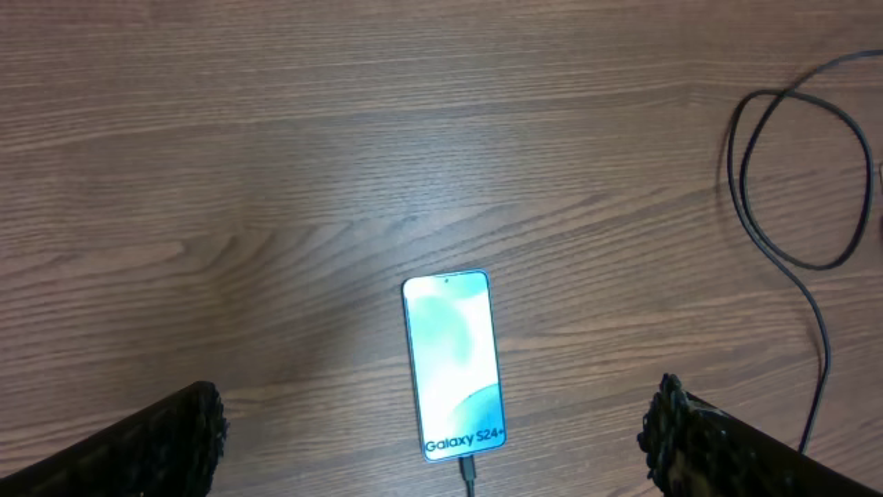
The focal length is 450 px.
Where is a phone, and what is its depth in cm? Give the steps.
Position in the image: (458, 391)
Opposite edges: (444, 274), (465, 454)
Apparent span = sqrt((465 - 444)^2 + (454 - 274)^2) = 181 px
True span ≈ 15.7 cm
Depth = focal length * true span / apparent span = 450 * 15.7 / 181 = 39.0 cm
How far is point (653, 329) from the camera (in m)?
0.441
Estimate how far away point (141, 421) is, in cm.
7.3
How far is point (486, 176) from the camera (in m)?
0.408
